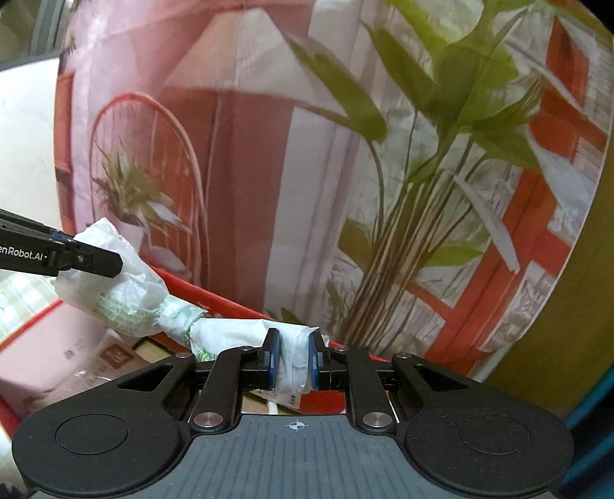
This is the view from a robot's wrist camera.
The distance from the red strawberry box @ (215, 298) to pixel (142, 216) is 33 cm.
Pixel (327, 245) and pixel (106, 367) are 32 cm apart.
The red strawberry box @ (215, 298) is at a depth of 27 cm.
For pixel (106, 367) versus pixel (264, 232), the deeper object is pixel (264, 232).
